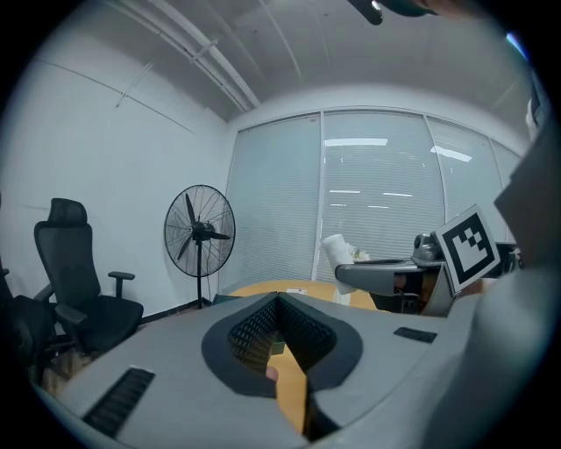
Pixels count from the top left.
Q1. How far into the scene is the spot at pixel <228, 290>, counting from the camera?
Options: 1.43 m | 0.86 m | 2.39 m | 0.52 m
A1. 1.43 m

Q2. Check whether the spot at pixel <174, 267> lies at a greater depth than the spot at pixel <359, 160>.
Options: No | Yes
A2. Yes

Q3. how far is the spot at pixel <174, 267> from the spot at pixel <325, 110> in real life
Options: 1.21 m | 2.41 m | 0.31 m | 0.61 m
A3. 2.41 m

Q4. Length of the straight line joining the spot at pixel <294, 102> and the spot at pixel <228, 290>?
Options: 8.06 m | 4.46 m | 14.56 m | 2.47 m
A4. 2.47 m

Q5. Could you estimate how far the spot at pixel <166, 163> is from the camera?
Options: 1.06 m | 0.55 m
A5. 1.06 m

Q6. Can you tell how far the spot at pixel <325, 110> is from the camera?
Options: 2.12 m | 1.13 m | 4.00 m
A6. 1.13 m

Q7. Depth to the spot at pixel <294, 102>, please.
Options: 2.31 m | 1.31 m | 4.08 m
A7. 1.31 m

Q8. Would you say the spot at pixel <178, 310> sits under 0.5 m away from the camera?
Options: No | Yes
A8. No

